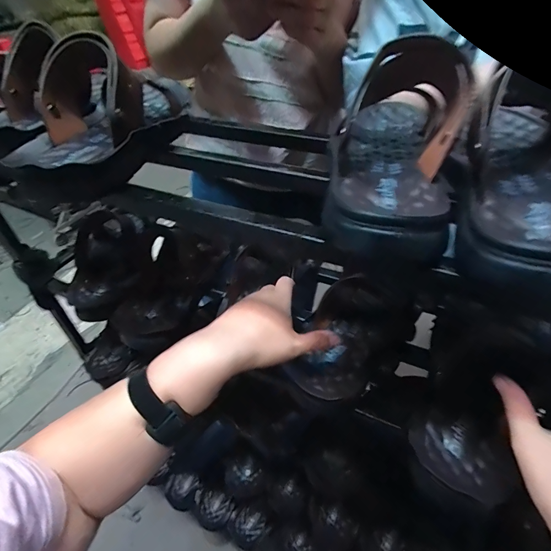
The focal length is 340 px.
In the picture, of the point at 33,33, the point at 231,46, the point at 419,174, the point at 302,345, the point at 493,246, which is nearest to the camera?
the point at 493,246

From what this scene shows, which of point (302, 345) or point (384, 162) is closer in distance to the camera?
point (384, 162)

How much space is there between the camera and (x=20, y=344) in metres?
1.424

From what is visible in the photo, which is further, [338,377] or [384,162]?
[338,377]

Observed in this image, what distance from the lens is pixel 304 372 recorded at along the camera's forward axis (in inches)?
15.51

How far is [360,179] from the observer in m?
0.276

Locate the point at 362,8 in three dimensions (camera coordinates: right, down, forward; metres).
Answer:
(0.133, -0.410, 0.519)

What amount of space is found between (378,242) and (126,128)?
0.282 meters

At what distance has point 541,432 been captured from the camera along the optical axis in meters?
0.243

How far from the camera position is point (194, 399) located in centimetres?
31.8

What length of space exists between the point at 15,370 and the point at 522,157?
1691 mm

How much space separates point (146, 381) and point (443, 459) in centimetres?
29.4

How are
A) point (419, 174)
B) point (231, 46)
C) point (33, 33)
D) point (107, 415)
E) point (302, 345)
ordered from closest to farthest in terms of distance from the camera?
point (419, 174)
point (107, 415)
point (302, 345)
point (33, 33)
point (231, 46)

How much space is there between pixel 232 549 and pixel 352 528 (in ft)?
1.459

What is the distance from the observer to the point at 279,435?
58.8 centimetres

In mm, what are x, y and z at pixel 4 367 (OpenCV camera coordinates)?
(-1085, 368, 1354)

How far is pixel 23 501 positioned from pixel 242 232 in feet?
1.423

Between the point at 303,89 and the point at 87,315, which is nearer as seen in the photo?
the point at 87,315

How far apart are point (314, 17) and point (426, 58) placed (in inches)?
6.71

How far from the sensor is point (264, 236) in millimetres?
574

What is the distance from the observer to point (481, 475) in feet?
1.027

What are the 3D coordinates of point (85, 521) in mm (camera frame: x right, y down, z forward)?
(-165, 214, 293)

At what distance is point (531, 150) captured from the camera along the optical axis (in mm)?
325
